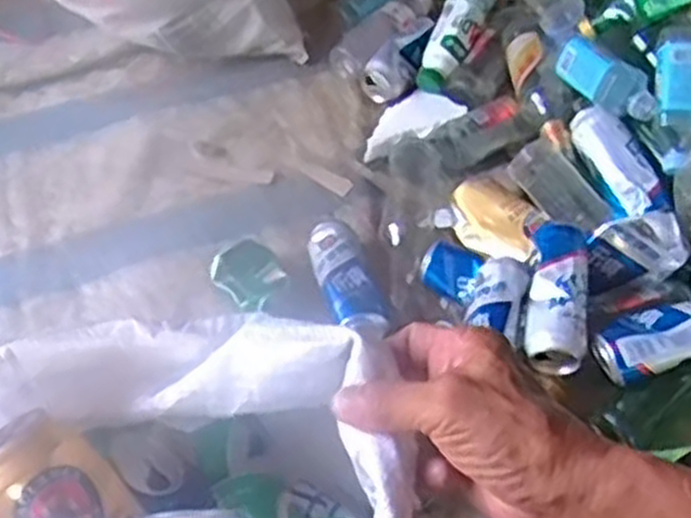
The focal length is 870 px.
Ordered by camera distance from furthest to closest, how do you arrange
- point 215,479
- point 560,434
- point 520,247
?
point 520,247, point 215,479, point 560,434

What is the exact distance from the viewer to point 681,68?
40.05 inches

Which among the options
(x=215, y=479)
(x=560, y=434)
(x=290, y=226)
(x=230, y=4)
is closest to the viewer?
(x=560, y=434)

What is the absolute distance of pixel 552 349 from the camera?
90.8 centimetres

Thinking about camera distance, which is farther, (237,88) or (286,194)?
(237,88)

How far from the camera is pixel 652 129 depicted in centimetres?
104.8

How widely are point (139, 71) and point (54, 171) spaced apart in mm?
240

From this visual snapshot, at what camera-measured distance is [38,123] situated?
1.374m

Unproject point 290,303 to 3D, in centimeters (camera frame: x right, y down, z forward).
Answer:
(-6.5, 5.3, 103.2)

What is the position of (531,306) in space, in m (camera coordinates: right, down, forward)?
(0.205, 0.052, 0.951)

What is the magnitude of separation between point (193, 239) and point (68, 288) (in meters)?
0.170

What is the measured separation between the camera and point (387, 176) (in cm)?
119.7

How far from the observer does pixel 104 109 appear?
54.39 inches

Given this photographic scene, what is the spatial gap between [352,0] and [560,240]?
0.603 meters

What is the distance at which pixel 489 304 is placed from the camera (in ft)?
3.049

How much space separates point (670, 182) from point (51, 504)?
2.669 feet

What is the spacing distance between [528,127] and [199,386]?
0.791 m

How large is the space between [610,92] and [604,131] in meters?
0.049

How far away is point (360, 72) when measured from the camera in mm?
1319

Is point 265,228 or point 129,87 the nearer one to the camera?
point 265,228

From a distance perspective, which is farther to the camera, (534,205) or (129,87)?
(129,87)

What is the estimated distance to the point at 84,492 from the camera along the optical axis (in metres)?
0.470

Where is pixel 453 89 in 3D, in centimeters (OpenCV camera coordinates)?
(15.9, -24.9, 127.6)
